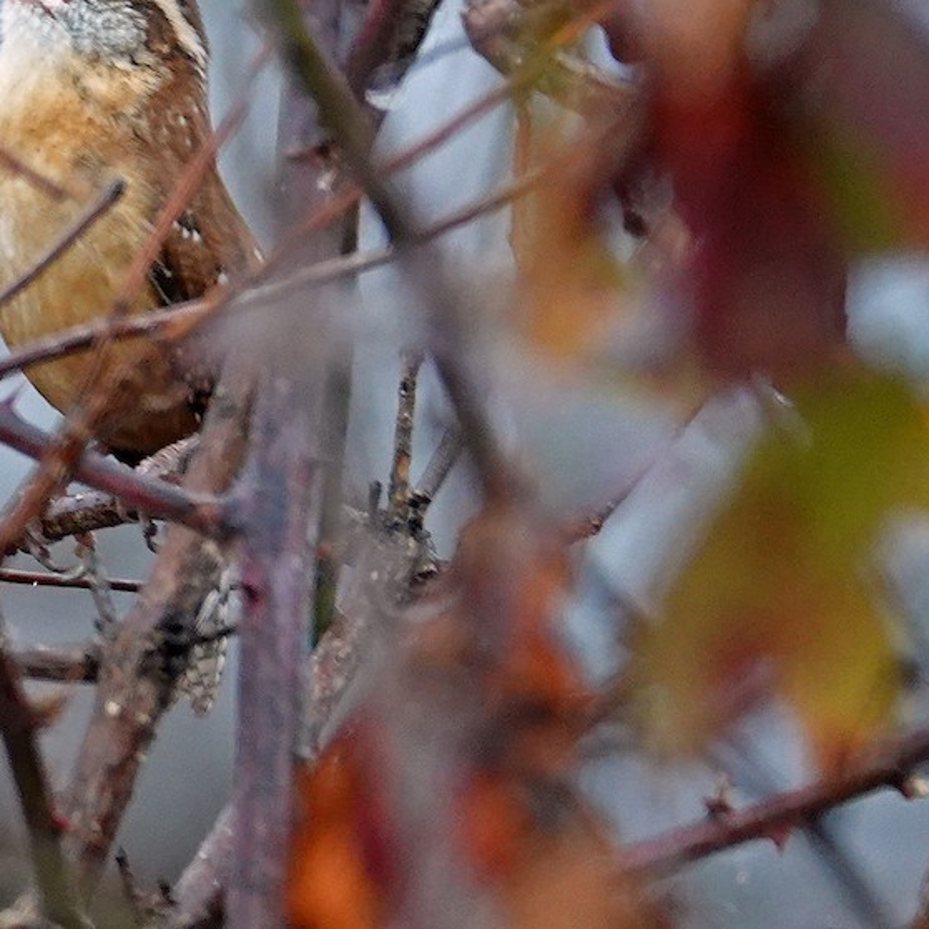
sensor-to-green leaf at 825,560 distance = 413 mm
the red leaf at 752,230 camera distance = 411 mm
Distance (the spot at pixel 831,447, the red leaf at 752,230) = 28 mm
